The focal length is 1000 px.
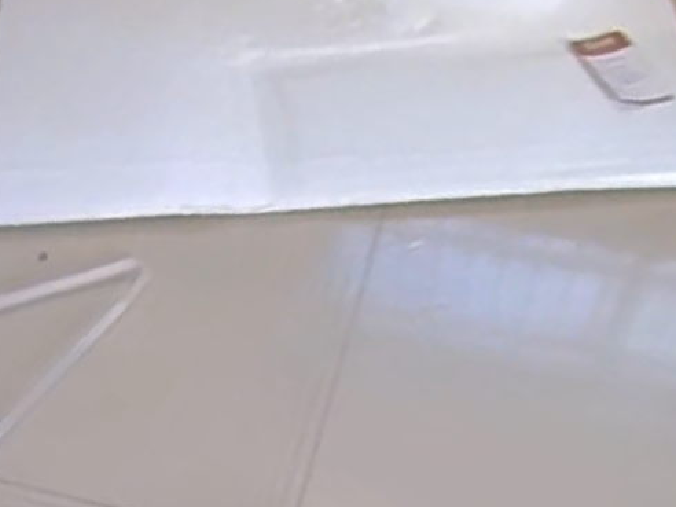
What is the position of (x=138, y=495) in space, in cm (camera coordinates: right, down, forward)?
(-11.6, 14.0, 58.1)

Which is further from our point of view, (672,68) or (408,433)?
(672,68)

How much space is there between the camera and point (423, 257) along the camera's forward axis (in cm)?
69.9

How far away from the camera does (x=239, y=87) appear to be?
79.1cm

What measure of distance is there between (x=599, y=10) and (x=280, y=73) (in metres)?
0.274

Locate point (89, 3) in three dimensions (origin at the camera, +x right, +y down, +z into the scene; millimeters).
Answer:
(-206, -208, 844)

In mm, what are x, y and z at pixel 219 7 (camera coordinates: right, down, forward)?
(-100, -207, 852)

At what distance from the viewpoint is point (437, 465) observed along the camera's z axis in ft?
1.981

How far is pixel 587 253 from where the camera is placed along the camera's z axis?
70.8cm

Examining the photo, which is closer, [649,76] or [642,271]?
[642,271]

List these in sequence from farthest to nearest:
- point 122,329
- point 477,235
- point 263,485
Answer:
point 477,235 > point 122,329 > point 263,485

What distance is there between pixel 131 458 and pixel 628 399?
0.310 meters

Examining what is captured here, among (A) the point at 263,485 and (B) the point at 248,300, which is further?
(B) the point at 248,300

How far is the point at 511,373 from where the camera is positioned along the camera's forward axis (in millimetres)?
643

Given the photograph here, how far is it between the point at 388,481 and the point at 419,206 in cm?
22.1

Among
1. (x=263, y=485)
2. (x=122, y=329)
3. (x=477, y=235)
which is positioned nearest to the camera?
(x=263, y=485)

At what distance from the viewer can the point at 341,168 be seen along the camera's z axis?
73.5cm

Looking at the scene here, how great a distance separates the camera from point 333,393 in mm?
627

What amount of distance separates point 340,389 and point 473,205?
0.620 ft

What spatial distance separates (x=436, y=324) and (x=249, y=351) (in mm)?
125

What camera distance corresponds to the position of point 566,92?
2.578 feet

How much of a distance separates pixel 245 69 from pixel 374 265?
217 mm

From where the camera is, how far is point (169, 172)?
2.407 ft
